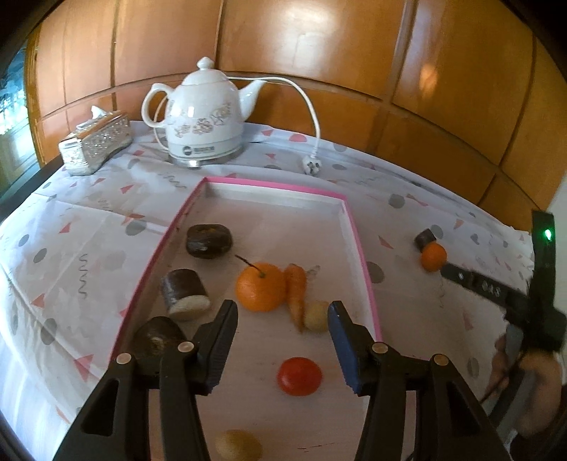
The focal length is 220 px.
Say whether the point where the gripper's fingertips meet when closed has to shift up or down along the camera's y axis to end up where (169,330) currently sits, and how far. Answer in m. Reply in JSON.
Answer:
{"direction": "down", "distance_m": 0.023}

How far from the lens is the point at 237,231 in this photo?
0.779ft

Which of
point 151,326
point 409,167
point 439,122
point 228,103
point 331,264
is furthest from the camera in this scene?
point 409,167

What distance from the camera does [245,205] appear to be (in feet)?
0.89

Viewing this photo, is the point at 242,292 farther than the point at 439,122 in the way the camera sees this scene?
No

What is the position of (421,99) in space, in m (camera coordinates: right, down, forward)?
(0.303, -0.319, 0.315)

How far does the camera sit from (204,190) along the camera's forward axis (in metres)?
0.26

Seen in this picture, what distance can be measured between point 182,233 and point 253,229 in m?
0.08

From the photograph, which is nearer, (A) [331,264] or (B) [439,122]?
(A) [331,264]

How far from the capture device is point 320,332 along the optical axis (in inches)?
6.62

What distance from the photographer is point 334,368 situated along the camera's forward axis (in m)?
0.15

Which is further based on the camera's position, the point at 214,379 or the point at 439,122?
the point at 439,122

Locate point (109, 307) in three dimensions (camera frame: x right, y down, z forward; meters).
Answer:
(-0.162, 0.057, 0.152)

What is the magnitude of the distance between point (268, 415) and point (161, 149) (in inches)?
19.34

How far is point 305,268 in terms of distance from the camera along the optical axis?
8.47 inches

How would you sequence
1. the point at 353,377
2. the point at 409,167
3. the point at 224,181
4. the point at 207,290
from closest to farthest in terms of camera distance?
1. the point at 353,377
2. the point at 207,290
3. the point at 224,181
4. the point at 409,167

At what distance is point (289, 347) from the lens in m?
0.16

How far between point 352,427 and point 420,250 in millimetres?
256

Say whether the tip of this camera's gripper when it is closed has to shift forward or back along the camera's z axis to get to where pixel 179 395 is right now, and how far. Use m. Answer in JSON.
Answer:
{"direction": "back", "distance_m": 0.081}

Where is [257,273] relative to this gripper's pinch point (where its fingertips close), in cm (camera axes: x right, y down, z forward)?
(-1.8, -1.5, 3.1)

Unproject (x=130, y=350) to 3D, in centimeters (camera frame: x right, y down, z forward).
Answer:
(-11.1, 7.6, 11.9)

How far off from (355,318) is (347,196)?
0.19 m

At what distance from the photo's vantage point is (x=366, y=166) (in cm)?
43.1

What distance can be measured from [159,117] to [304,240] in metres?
0.50

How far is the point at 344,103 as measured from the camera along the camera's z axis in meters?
0.38

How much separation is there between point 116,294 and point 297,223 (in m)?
0.22

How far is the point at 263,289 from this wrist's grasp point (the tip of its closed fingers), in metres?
0.03
